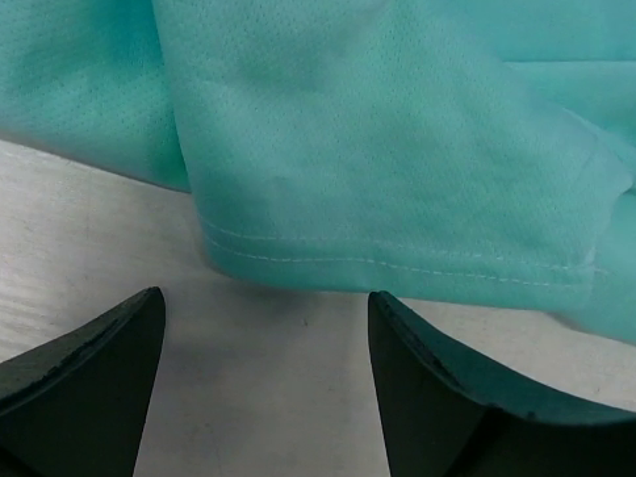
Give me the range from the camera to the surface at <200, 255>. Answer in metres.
Estimated at 0.153 metres.
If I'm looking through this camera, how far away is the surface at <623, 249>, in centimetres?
Close to 18.7 centimetres.
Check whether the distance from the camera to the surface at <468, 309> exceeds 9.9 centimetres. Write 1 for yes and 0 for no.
1
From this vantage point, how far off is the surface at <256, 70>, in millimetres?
The depth is 125 millimetres.
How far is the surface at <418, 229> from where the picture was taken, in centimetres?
Somewhere near 16.3 centimetres.
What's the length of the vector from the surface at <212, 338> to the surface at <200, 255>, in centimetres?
It's about 2.6 centimetres.
